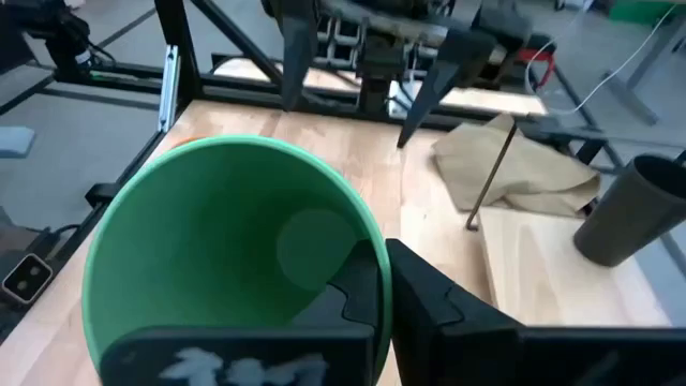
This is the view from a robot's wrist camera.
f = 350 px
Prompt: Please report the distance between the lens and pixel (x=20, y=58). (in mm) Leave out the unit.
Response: 2237

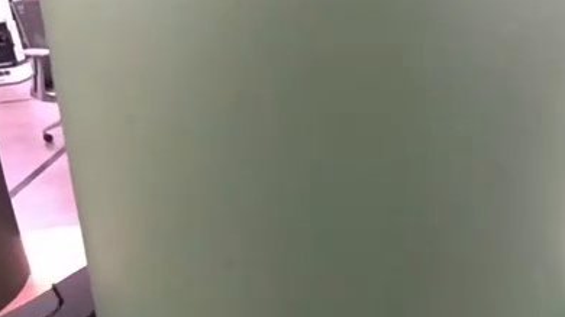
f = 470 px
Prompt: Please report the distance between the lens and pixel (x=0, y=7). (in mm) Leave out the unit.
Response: 4092

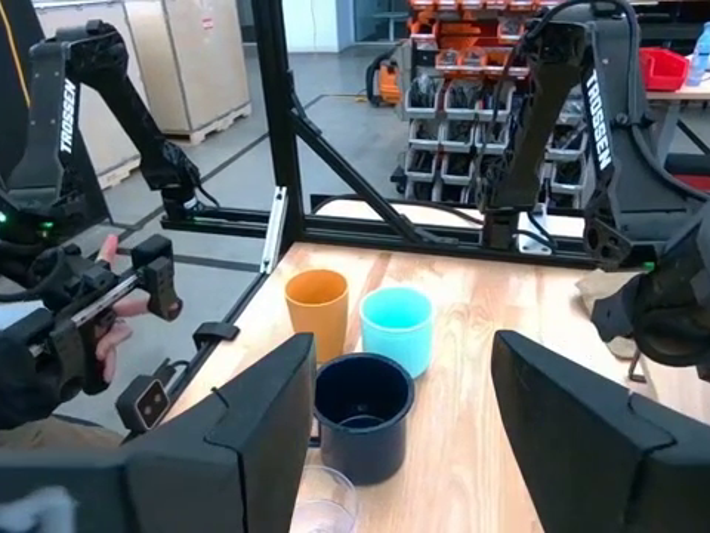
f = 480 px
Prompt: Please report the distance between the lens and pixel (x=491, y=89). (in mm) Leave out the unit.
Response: 2171

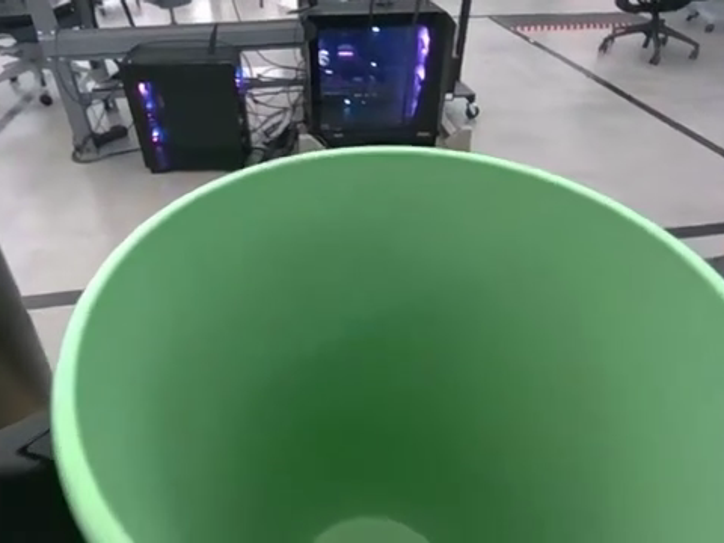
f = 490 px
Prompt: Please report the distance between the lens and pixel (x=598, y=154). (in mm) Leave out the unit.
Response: 2370

